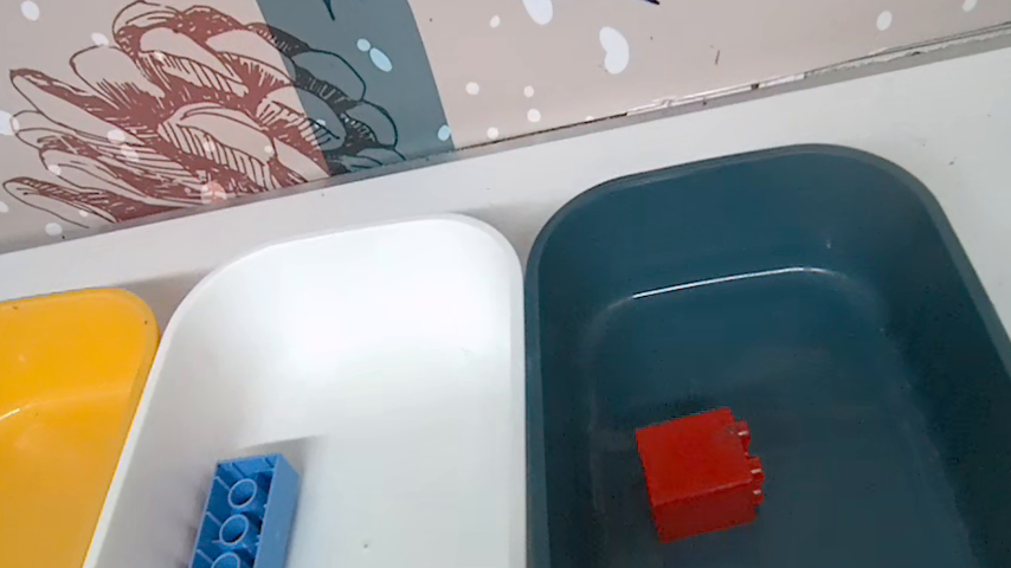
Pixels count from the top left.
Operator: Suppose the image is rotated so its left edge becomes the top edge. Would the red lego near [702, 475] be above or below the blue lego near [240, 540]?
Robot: below
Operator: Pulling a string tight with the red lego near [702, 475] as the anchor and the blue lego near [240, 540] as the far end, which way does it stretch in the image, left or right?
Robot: left
